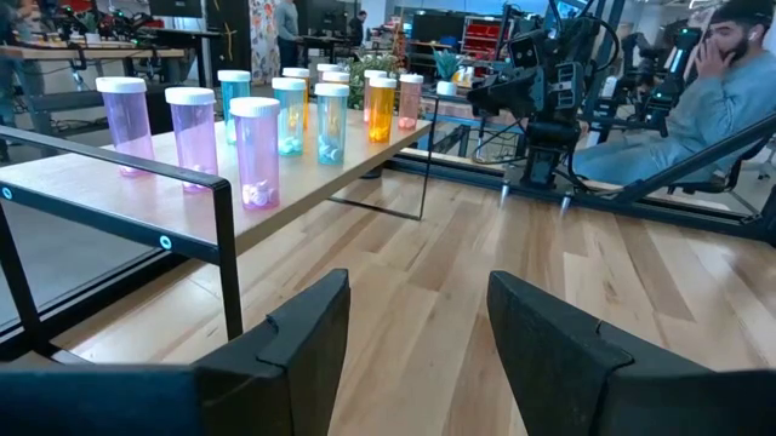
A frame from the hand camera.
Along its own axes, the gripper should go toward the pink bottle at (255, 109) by 0.082 meters to the left and 0.040 meters up.
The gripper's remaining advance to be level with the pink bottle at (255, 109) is 0.119 meters.
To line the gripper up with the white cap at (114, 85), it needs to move 0.182 meters to the left.
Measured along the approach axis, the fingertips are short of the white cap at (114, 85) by 0.158 meters.
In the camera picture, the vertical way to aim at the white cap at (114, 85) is up.
